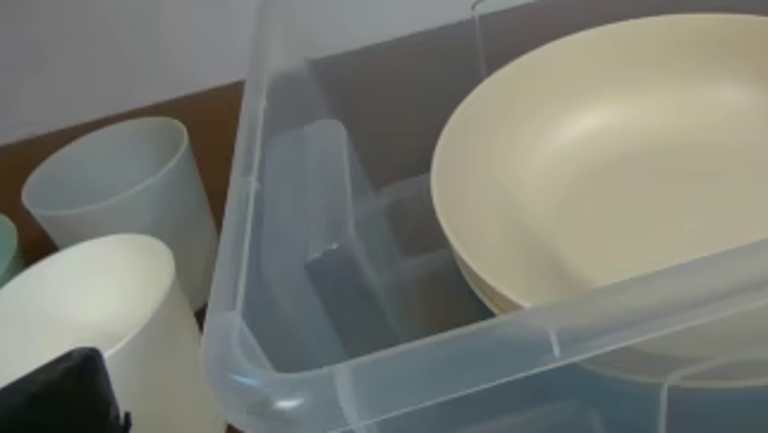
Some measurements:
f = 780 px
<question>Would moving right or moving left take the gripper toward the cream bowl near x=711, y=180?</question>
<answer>right</answer>
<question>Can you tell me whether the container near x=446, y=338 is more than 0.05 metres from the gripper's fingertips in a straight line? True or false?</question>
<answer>True.</answer>
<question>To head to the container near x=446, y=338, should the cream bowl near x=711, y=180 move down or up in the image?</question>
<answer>down</answer>
